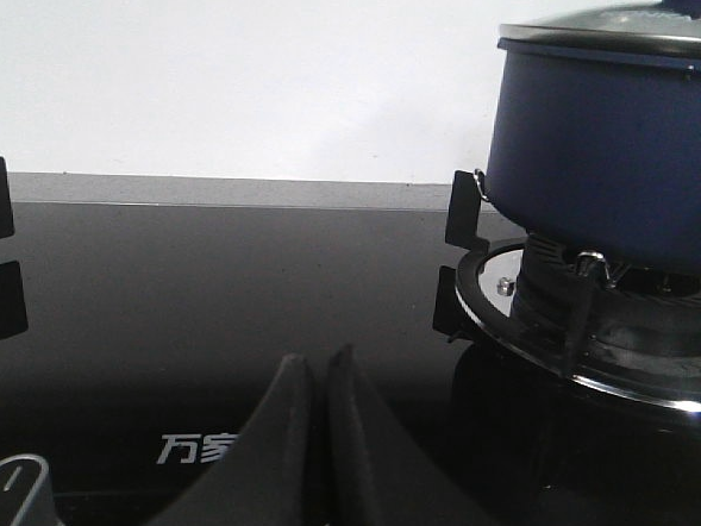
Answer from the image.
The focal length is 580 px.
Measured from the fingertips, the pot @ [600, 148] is 0.18 metres away.
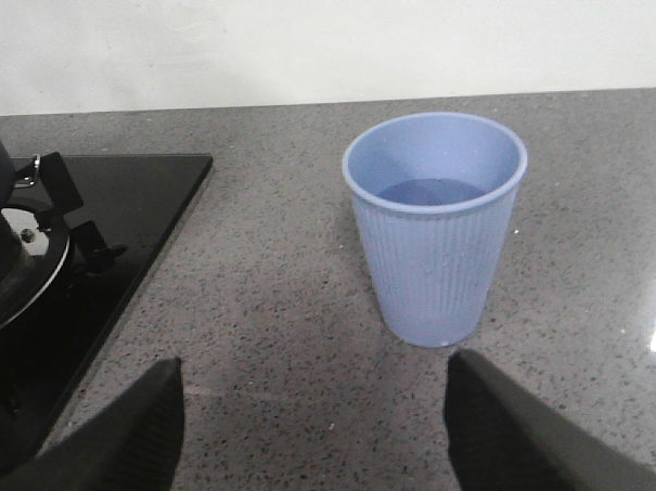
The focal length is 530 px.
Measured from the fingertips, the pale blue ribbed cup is 0.12 metres away.
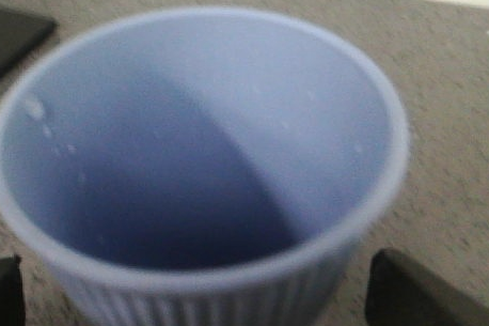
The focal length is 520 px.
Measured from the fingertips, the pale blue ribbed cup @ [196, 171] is 0.05 metres away.
